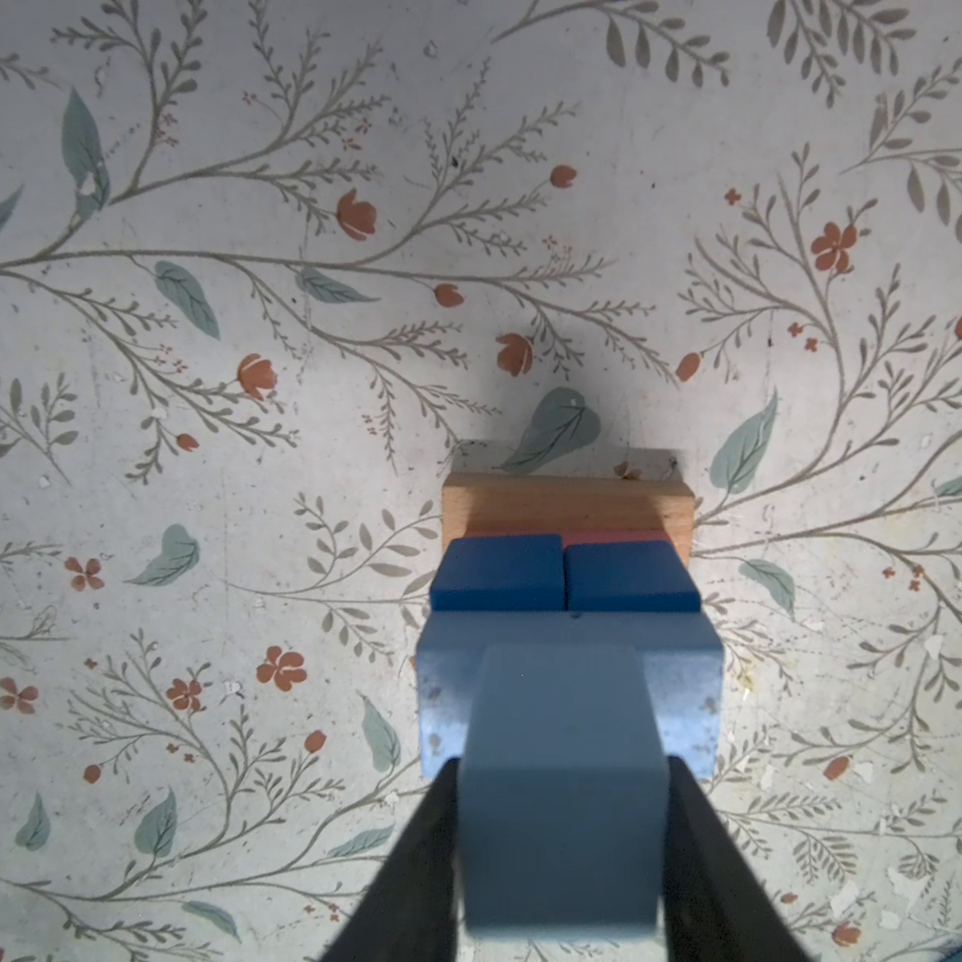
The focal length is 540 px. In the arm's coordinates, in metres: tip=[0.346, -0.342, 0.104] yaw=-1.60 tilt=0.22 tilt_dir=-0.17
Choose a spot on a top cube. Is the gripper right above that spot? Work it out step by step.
Top cube: at (561, 832)
Going straight down, the gripper lands at: (557, 794)
Error right in the picture: about 0.001 m
Error up in the picture: about 0.009 m, ignoring height (the point only appears below the landing spot because of the viewpoint)
Picture right, in the arm's axes = (cos(yaw), sin(yaw)) = (cos(-1.60), sin(-1.60)) = (-0.029, -1.000)
Picture up, in the arm's axes = (-sin(yaw), cos(yaw)) = (1.000, -0.029)
Move = error right * picture right + error up * picture up = 0.001 * (-0.029, -1.000) + 0.009 * (1.000, -0.029) = (0.009, -0.001) m
New position = tip + move = (0.346, -0.342) + (0.009, -0.001) = (0.355, -0.343) m
Distance to move = sqrt(0.009^2 + (-0.001)^2) = 0.009 m
Lined up (within 0.02 m)? 0.009 < 0.02, so yes
